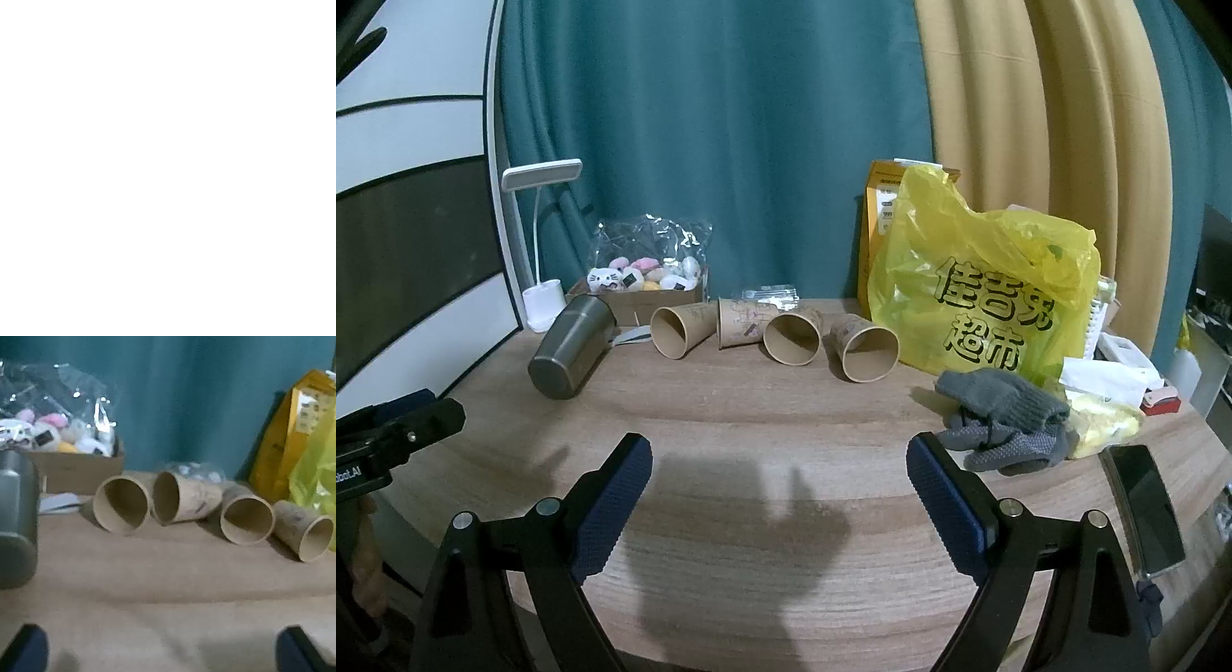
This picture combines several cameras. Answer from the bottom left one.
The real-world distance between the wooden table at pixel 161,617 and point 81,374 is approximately 37 cm.
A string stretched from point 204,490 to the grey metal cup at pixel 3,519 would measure 27 cm.
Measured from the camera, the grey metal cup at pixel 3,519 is 29 cm away.
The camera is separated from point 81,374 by 50 cm.
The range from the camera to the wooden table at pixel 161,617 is 32 cm.
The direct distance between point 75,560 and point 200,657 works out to 17 cm.
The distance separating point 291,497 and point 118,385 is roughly 34 cm.
